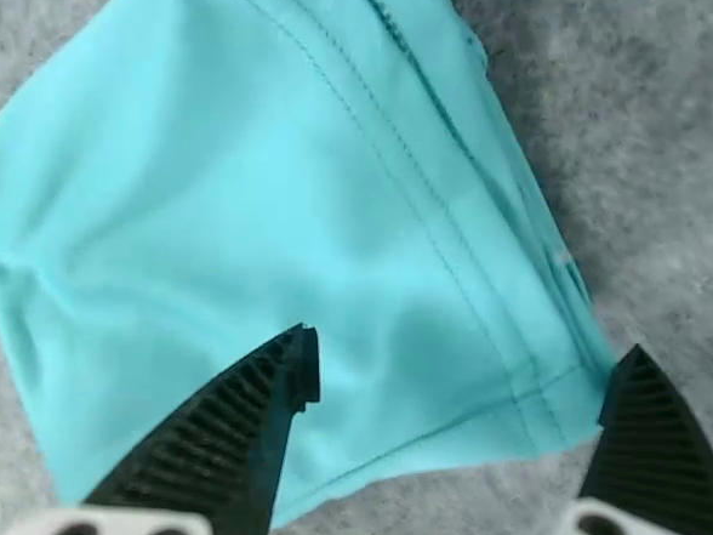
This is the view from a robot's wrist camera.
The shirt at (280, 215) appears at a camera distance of 5.7 in.
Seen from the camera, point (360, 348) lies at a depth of 5.8 in.
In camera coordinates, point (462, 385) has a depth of 5.5 in.
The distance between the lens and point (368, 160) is 5.2 in.
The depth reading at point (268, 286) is 5.9 in.
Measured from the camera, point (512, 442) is 5.5 in away.
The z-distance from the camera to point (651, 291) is 5.4 in.
